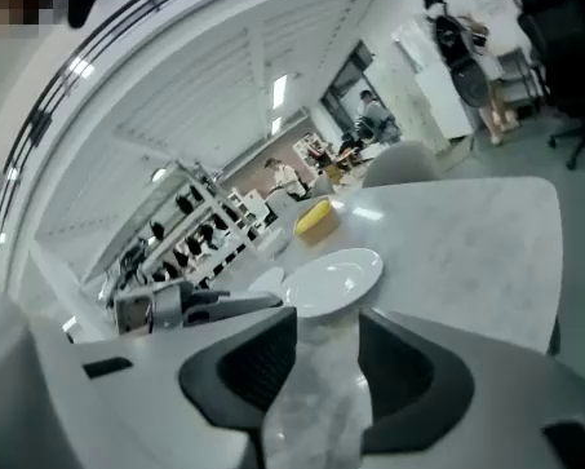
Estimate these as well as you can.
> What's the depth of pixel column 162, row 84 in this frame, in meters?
Looks like 1.649 meters.
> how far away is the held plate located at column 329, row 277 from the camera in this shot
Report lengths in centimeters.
That's 27.6 centimeters.
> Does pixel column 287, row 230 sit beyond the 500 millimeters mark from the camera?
Yes.
